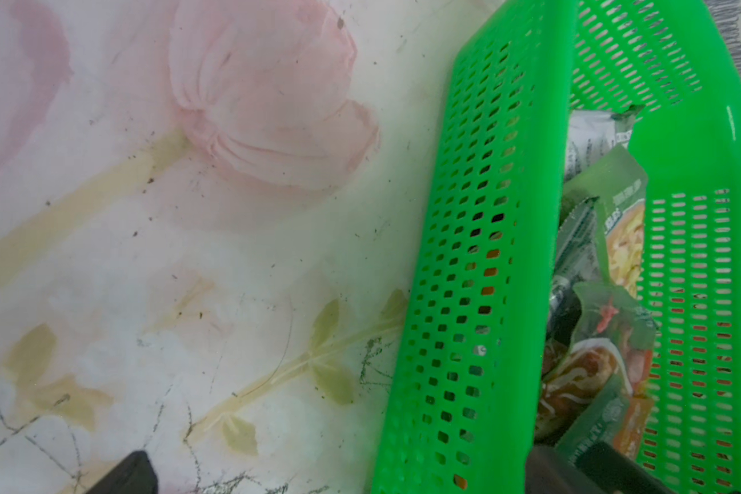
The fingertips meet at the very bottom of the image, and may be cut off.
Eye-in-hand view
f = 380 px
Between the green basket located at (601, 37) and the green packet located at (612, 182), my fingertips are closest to the green packet.
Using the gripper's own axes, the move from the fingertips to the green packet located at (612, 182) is 14.6 cm right, 2.7 cm up and 13.8 cm forward.
